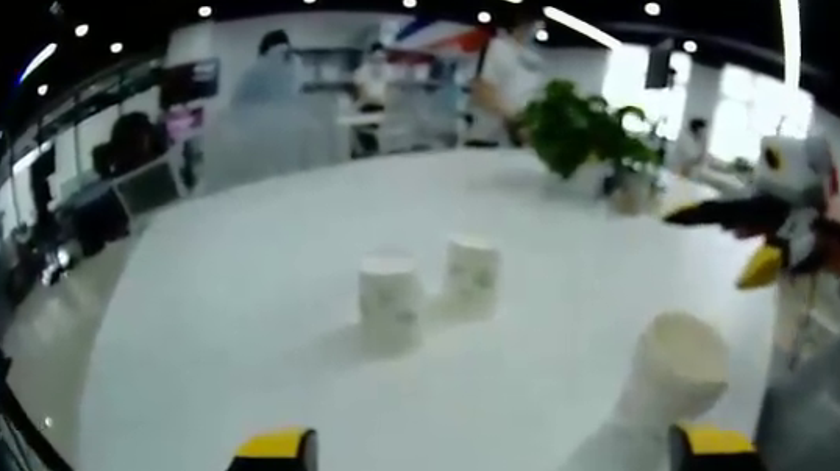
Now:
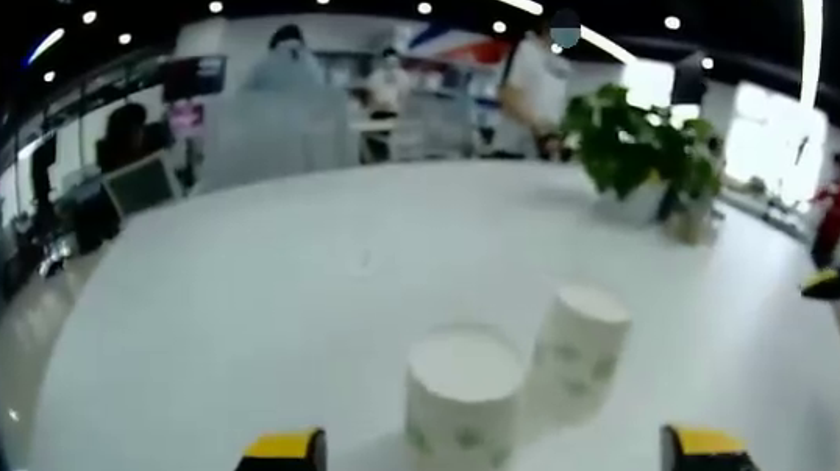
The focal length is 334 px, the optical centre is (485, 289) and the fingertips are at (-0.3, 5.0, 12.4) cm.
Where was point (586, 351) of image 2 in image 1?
[467, 267]
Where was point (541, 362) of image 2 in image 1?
[445, 279]
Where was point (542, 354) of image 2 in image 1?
[446, 274]
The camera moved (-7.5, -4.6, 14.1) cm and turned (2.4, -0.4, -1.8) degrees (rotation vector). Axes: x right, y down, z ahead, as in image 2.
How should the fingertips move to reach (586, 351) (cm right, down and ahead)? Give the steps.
In image 1: (467, 267)
Lens distortion: small
With the camera's turn undone = (467, 267) rotated by (-2.4, 0.4, 1.8) degrees = (470, 281)
Shift in x = 470 − 586 = -116 px
Pixels from centre = 470 − 485 = -15 px
Depth = (focal length × move right − pixels from centre × move ahead) / shift = (334 × (-7.5) − (-15) × 14.1) / (-116) = (-2505 − (-211.5)) / (-116) = -2293.5 / (-116) = 19.8 cm
Right of the camera ≈ 6.2 cm
Down from the camera ≈ 3.8 cm
From the fingertips = (right, down, depth) − fingertips = (6.2, 3.8, 19.8) − (-0.3, 5.0, 12.4) = (6.5, -1.2, 7.4) cm
Between the fingers? no
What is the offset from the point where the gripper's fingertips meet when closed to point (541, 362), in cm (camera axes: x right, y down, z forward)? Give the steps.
In image 1: (445, 279)
Lens distortion: small
With the camera's turn undone = (445, 279) rotated by (-2.4, 0.4, 1.8) degrees = (447, 292)
Shift in x = 447 − 541 = -94 px
Pixels from centre = 447 − 485 = -38 px
Depth = (focal length × move right − pixels from centre × move ahead) / shift = (334 × (-7.5) − (-38) × 14.1) / (-94) = (-2505 − (-535.8)) / (-94) = -1969.2 / (-94) = 20.9 cm
Right of the camera = (x − centre x) × depth / focal length = (541 − 485) × 20.9 / 334 = 3.5 cm
Down from the camera = (y − centre y) × depth / focal length = (362 − 289) × 20.9 / 334 = 4.6 cm
From the fingertips = (right, down, depth) − fingertips = (3.5, 4.6, 20.9) − (-0.3, 5.0, 12.4) = (3.8, -0.4, 8.5) cm
Between the fingers? no
